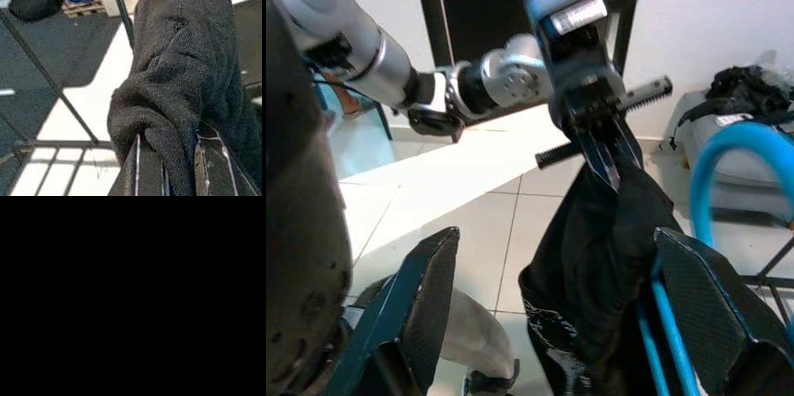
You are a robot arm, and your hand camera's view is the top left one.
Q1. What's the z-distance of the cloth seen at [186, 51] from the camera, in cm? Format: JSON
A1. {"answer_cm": 10.5}

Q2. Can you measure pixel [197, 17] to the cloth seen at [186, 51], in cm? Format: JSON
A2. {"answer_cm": 1.7}

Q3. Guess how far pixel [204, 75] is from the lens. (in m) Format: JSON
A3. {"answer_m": 0.102}

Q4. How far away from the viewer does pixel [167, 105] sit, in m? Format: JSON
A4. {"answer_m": 0.090}

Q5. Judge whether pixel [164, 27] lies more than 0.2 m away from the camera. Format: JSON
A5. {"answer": false}

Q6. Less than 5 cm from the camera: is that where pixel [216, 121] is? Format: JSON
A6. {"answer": false}

